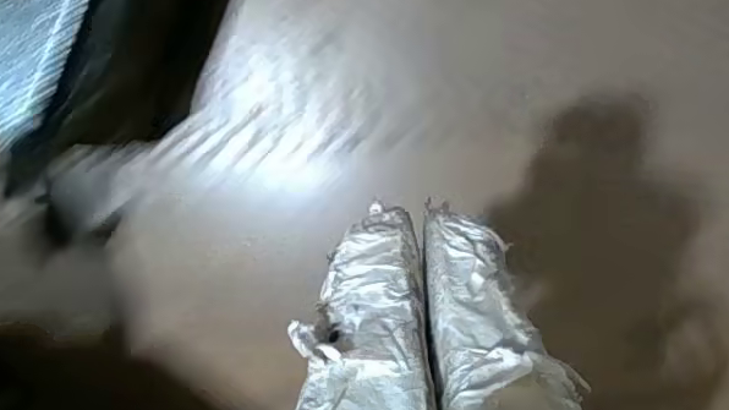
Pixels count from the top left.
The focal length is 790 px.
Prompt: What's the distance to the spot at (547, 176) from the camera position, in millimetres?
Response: ~555 millimetres

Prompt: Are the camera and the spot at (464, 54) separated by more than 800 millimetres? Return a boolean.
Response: False

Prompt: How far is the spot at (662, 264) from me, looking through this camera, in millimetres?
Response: ~558 millimetres

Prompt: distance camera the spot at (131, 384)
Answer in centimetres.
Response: ~58.7 centimetres

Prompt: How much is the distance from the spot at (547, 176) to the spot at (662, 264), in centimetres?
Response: ~10.3 centimetres

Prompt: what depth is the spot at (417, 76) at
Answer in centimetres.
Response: ~55.2 centimetres

